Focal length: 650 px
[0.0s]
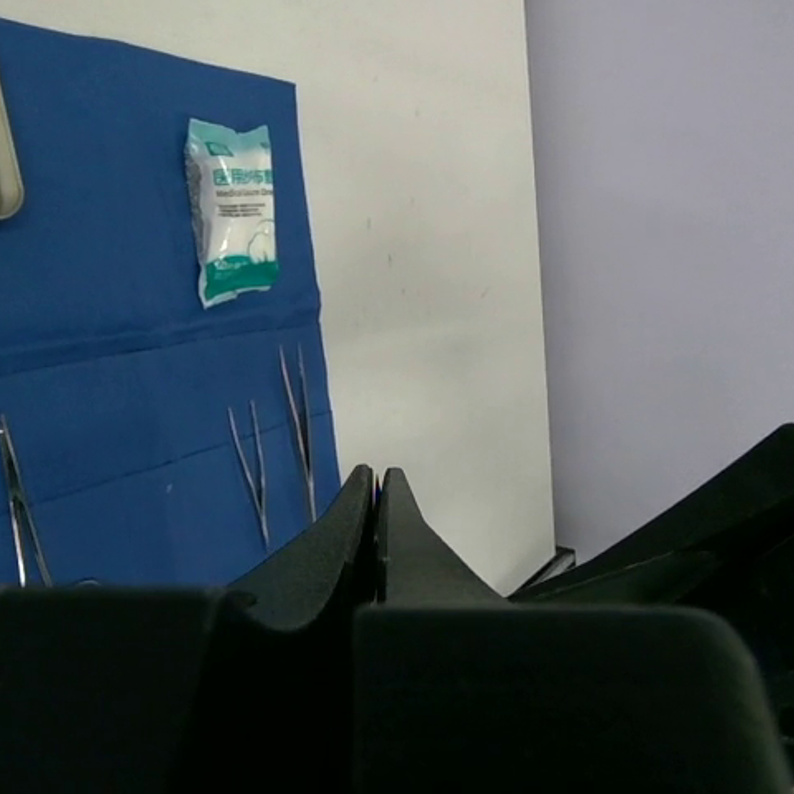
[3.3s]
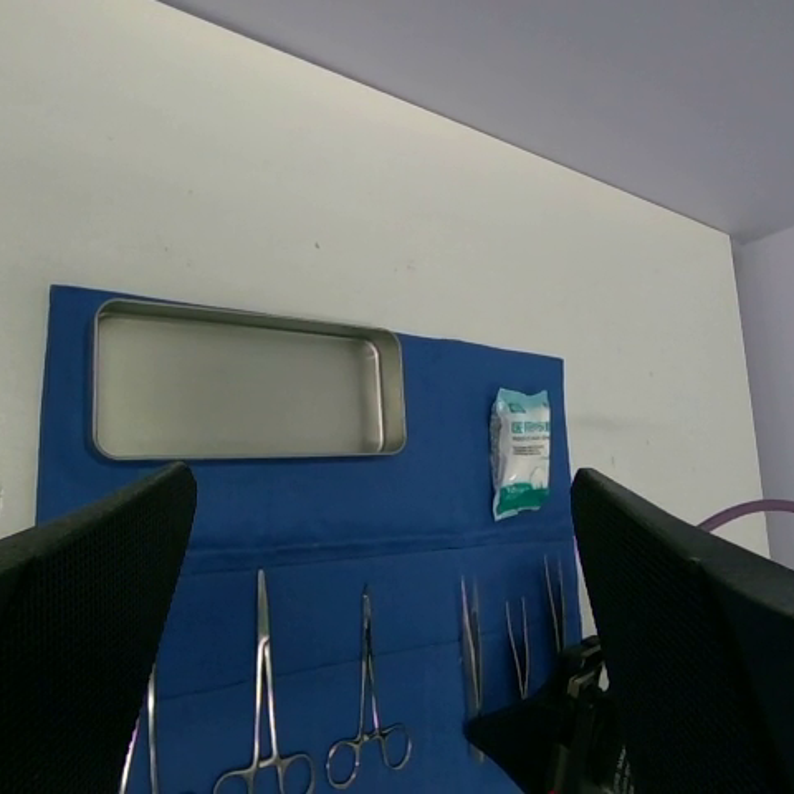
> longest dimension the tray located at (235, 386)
About 8.3 in.
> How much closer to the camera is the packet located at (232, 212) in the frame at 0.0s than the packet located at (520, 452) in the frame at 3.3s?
5.5 in.
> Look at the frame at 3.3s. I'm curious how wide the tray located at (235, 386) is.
About 3.7 in.
